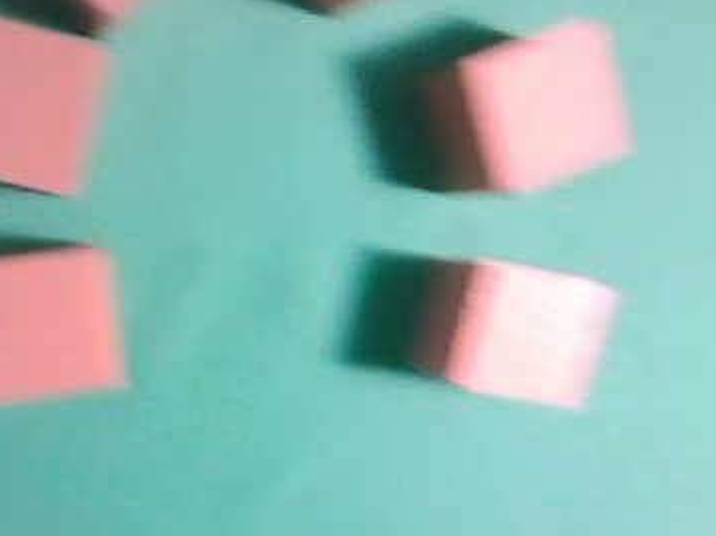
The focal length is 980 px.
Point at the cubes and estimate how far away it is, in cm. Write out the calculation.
Pixel: (37, 322)
Endpoints: (30, 253), (47, 394)
Size in pixels = sqrt((47 - 30)**2 + (394 - 253)**2) = 142 px
Physical size ~ 3.2 cm
Distance from the camera = focal length * physical size / size in pixels = 980 * 3.2 / 142 = 22.1 cm
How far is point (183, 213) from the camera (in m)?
0.250
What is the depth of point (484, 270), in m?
0.245
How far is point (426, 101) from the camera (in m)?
0.262
